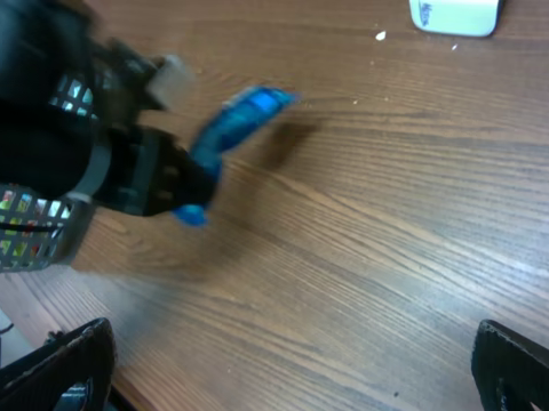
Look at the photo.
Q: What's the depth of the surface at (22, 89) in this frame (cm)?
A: 20.3 centimetres.
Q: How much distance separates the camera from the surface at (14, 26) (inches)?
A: 7.5 inches.
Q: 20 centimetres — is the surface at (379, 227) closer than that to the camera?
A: No.
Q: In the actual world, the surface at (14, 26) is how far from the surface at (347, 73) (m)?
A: 0.360 metres.
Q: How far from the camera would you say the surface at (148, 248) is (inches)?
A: 22.5 inches.
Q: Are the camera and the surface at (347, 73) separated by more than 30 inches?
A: No.
